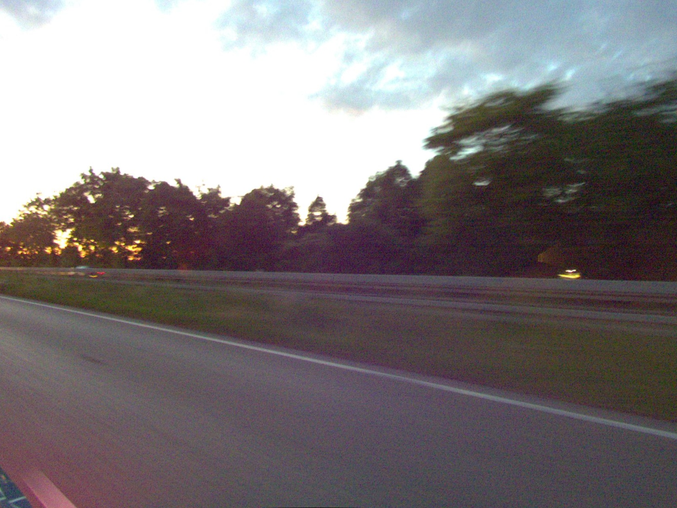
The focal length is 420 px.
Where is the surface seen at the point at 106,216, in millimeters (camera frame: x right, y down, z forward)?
(-22832, -3588, 40540)

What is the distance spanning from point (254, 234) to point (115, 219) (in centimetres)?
1844

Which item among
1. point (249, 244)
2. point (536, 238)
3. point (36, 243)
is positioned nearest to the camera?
point (536, 238)

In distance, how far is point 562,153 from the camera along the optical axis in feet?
55.9

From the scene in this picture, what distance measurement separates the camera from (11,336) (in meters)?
7.87

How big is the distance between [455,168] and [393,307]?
12.8 metres

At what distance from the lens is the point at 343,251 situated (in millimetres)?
27331

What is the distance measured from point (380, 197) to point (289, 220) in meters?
15.7

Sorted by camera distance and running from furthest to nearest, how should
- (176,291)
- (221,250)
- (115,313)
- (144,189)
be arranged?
(144,189)
(221,250)
(176,291)
(115,313)

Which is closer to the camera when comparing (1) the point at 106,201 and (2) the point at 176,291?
(2) the point at 176,291

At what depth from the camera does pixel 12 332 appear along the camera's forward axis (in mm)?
8504

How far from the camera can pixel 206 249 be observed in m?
37.0

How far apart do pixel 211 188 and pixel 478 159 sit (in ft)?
81.9

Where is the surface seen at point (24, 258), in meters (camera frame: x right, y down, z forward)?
(-50.86, 0.66, 65.96)

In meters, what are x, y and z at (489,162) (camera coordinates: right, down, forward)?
(6.14, -3.62, 17.49)

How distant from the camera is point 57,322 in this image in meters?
9.95

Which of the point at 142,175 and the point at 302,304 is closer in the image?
the point at 302,304

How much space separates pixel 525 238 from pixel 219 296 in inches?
624

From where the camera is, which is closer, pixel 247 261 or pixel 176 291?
pixel 176 291

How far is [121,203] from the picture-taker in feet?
132

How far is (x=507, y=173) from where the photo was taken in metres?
18.0

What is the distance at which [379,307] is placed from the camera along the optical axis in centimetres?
803

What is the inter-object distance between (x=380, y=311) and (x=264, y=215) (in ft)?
81.5
